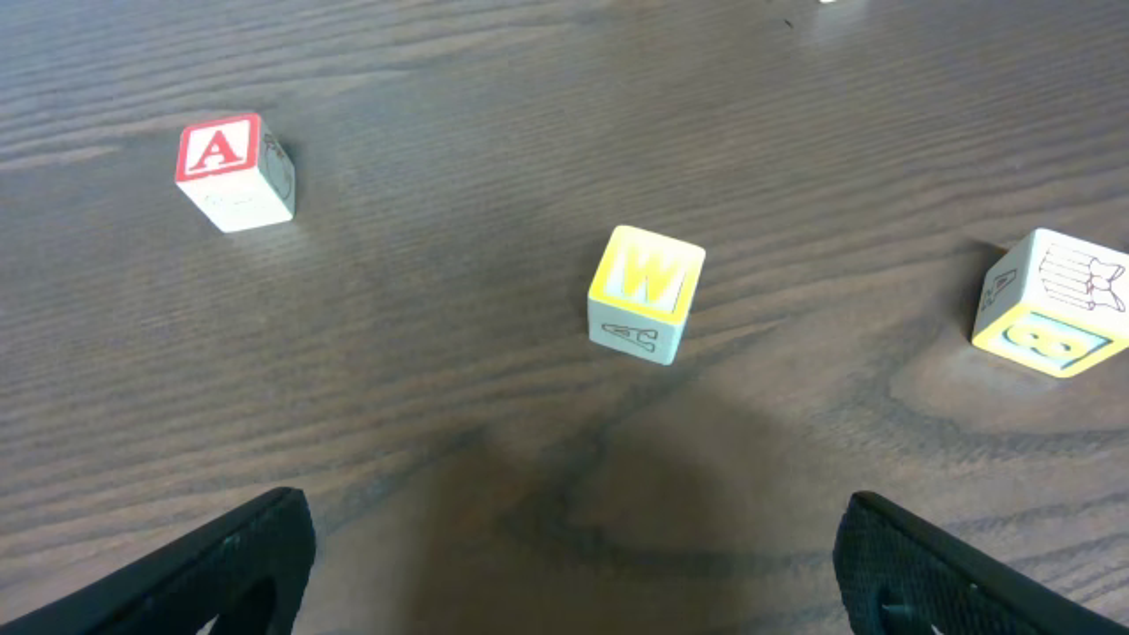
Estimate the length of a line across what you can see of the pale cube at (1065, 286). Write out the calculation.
Physical span ≈ 4.2 cm
Edges: (1038, 368), (1081, 239)
Span in the image = √((1081 - 1038)² + (368 - 239)²) = 136 px
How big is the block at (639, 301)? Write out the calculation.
Physical span ≈ 4.1 cm
Edges: (623, 352), (660, 236)
Span in the image = √((660 - 623)² + (352 - 236)²) = 122 px
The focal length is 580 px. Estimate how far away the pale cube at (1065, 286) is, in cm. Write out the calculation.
Depth = focal length × physical span / span in the image = 580 × 4.2 / 136 = 17.9 cm
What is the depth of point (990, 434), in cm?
17.8
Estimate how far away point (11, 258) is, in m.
0.230
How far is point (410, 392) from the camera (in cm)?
19.4
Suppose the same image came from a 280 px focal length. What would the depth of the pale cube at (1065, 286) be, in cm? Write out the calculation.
Depth = focal length × physical span / span in the image = 280 × 4.2 / 136 = 8.6 cm
